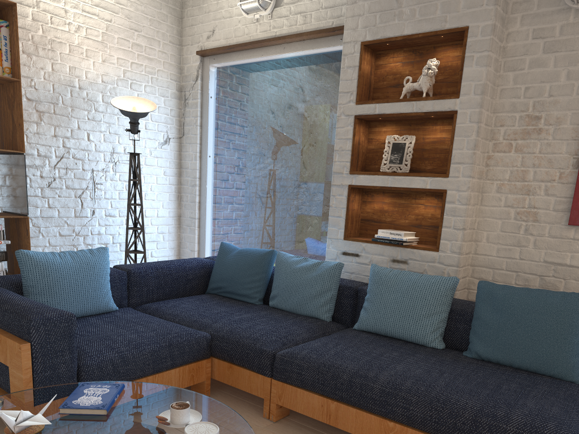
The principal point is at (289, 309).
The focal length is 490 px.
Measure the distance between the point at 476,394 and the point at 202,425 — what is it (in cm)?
119

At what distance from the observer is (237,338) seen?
107 inches

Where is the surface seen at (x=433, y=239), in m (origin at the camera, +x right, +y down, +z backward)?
(0.94, -0.45, -3.19)

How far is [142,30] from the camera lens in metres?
4.04

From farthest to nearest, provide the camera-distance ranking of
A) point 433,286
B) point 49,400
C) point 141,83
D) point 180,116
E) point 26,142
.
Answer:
point 180,116
point 141,83
point 26,142
point 433,286
point 49,400

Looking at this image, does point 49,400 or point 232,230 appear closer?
point 49,400

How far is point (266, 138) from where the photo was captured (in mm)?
4041

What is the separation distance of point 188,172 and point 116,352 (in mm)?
2629

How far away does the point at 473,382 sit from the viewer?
216 cm

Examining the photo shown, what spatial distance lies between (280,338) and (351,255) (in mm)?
992

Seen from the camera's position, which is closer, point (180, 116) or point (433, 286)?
point (433, 286)

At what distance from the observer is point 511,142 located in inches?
111

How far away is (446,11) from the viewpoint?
278cm

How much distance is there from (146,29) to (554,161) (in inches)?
131

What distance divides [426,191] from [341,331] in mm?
1059

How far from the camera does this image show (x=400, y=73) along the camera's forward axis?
3.17 m

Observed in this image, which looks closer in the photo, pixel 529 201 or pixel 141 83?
pixel 529 201

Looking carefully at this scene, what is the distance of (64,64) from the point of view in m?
3.61

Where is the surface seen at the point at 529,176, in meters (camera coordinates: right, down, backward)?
(1.36, -0.75, -2.80)

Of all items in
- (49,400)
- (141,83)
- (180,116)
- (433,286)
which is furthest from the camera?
(180,116)

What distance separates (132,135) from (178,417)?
10.6ft

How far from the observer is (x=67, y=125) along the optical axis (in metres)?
3.70

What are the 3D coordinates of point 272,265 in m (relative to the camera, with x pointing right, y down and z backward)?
(-0.12, -0.30, -3.45)
